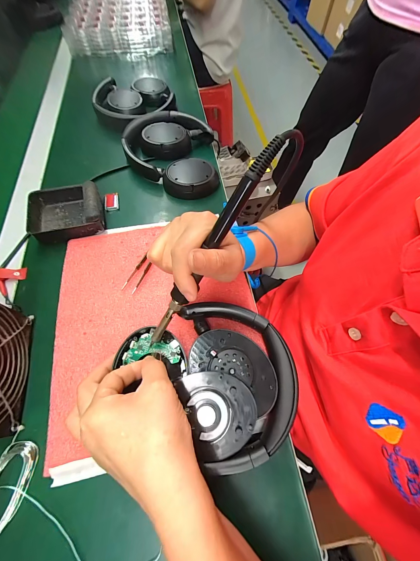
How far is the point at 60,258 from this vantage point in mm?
330

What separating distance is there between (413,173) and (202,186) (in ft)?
0.843

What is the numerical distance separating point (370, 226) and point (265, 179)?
453mm

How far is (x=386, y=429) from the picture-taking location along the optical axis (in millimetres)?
187

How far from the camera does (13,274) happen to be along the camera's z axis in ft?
1.012

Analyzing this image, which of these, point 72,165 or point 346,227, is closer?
point 346,227

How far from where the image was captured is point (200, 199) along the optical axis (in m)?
0.387

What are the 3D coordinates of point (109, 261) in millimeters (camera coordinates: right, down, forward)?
(-134, -25, 316)

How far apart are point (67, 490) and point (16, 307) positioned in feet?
0.659

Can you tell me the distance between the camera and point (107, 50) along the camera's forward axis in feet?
1.888

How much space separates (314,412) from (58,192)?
454 mm

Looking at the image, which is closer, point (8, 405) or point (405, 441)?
point (405, 441)

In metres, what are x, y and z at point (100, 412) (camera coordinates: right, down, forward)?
(-0.076, 0.092, 0.166)

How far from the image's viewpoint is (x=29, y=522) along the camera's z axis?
0.203 metres

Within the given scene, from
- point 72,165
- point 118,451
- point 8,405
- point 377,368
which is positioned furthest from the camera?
point 72,165

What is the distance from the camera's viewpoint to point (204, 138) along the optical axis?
0.441 m

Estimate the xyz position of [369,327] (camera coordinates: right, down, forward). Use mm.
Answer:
(134, 40, 200)

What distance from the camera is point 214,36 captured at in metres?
0.994

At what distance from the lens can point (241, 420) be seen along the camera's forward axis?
8.16 inches

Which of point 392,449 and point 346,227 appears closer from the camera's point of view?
point 392,449

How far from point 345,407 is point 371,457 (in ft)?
0.123

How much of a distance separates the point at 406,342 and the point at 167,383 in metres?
0.182

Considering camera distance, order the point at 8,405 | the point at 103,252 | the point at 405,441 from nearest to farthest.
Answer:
the point at 405,441
the point at 8,405
the point at 103,252
